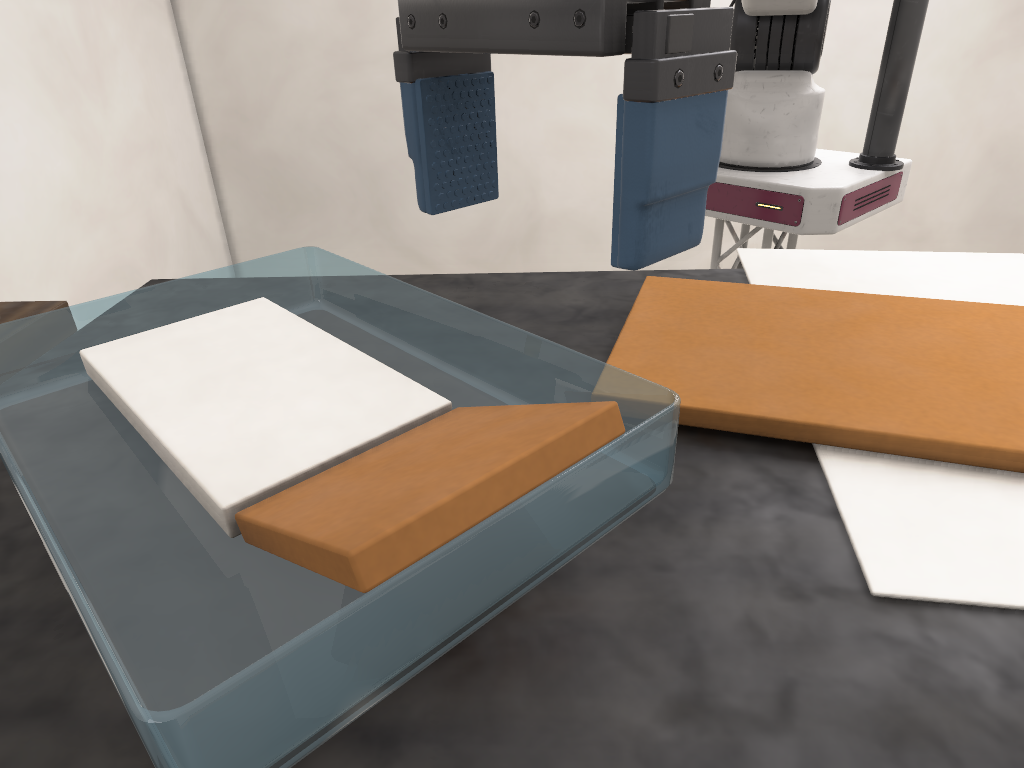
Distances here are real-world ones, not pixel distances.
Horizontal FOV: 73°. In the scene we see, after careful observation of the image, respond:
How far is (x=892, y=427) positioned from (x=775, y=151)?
3.223 ft

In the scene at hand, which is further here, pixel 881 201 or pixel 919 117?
pixel 919 117

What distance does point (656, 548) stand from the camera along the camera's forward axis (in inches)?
12.80

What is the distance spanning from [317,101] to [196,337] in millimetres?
2162

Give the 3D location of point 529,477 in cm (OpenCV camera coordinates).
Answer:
(0.7, 3.7, 27.5)

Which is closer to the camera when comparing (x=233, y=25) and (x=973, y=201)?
(x=233, y=25)

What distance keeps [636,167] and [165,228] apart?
2.360 m

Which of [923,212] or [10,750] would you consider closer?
[10,750]

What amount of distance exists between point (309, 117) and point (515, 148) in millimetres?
733

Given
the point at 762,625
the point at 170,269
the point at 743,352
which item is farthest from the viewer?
the point at 170,269

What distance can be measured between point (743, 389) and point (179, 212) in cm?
233.2

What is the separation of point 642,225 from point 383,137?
2430 millimetres

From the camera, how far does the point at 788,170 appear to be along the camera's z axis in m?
1.226

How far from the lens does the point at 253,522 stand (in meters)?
0.305

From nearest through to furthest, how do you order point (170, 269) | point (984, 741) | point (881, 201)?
point (984, 741) → point (881, 201) → point (170, 269)

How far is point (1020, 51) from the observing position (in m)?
2.239

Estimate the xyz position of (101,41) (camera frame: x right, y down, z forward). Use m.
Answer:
(-1.137, -0.949, 1.899)

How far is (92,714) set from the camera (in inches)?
10.10

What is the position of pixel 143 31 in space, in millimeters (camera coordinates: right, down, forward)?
(-1129, -1080, 2101)

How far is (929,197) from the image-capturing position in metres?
2.472

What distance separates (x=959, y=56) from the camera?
7.388 feet

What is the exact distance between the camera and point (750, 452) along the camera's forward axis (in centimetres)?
39.2

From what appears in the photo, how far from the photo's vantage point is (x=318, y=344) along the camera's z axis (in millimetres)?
482
